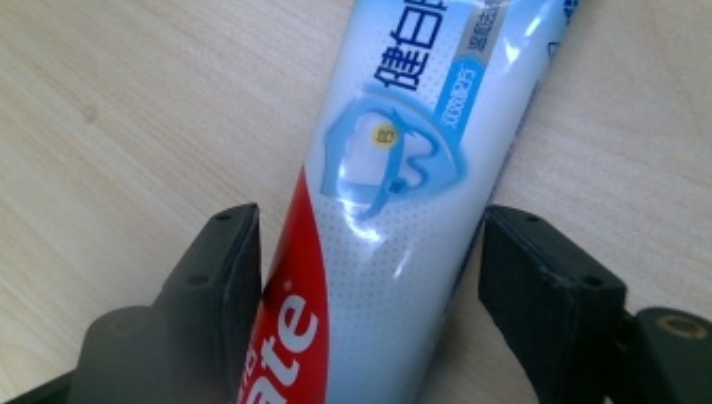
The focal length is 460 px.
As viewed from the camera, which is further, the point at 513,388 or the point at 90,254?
the point at 90,254

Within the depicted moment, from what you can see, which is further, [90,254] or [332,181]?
[90,254]

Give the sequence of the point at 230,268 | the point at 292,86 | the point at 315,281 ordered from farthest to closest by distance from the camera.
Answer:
the point at 292,86
the point at 315,281
the point at 230,268

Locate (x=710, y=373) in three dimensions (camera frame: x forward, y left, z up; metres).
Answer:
(0.058, -0.043, -0.021)

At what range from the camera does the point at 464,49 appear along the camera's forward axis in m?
0.106

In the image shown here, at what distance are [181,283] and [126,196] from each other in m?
0.090

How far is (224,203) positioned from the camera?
0.438 ft

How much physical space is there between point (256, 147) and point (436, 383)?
8.1 centimetres

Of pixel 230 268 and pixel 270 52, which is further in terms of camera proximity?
pixel 270 52

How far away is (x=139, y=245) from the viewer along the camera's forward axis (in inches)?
5.44

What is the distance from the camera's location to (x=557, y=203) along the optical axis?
117 mm

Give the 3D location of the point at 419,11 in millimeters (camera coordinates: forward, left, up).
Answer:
(109, -15, 44)

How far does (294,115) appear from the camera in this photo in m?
0.132

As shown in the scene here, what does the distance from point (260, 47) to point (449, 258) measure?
0.280ft

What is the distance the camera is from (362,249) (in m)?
0.100

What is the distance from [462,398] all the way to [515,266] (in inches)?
2.03

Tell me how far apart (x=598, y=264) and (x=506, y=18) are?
62mm

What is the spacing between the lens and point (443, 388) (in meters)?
0.119

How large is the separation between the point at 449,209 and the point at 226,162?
0.068 meters

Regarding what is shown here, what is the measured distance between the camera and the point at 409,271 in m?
0.100

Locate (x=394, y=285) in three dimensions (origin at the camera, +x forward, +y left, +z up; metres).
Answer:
(0.100, -0.008, -0.018)

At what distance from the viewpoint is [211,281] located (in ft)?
0.217

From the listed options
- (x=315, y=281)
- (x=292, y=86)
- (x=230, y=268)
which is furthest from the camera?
(x=292, y=86)
